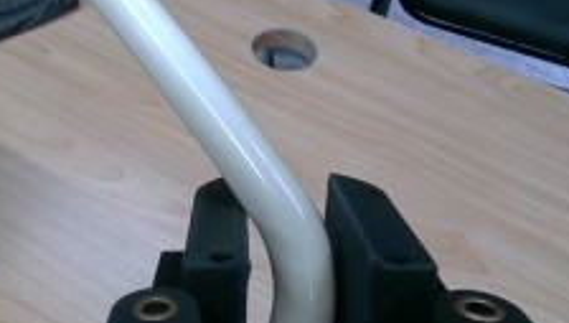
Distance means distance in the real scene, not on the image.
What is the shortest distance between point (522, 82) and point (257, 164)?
1.310 ft

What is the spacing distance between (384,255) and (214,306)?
0.025 meters

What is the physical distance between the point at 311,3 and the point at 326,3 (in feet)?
0.042

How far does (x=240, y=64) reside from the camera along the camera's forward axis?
0.411 metres

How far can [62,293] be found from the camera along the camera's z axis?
0.277 m

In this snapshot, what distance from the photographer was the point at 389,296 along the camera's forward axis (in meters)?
0.076

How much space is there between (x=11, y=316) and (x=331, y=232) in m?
0.232

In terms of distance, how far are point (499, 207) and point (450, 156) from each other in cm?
4.6

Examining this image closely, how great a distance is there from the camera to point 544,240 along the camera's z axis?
1.134ft

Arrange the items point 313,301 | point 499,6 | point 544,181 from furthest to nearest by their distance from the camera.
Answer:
point 499,6 → point 544,181 → point 313,301

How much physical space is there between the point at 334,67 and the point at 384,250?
1.162 feet

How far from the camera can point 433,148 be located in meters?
0.383

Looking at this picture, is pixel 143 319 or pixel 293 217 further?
pixel 293 217

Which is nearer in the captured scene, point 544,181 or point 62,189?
point 62,189

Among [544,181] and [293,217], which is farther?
[544,181]

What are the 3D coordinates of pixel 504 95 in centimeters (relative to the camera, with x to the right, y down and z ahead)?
(16.0, -4.8, 42.8)

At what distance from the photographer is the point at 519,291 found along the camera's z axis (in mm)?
320

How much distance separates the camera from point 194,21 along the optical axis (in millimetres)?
436

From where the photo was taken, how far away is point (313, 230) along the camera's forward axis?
0.294ft

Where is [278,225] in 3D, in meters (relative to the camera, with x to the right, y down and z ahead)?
(-0.001, 0.010, 0.088)

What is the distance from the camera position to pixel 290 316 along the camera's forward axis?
0.286ft

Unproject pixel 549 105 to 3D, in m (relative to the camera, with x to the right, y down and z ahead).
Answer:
(0.192, -0.040, 0.426)

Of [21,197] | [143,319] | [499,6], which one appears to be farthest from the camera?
[499,6]
